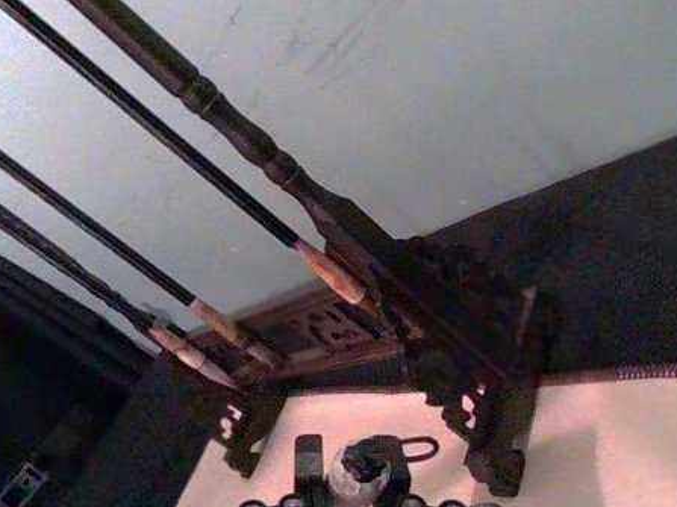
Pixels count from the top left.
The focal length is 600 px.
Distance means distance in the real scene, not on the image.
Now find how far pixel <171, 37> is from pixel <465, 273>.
29.2 cm

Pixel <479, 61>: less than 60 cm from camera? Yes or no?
Yes

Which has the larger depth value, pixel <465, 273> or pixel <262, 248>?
Pixel <262, 248>

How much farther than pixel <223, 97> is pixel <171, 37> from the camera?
21.5 cm

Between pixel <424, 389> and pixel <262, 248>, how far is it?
40.2 cm

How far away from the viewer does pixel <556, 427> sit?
26.1 cm

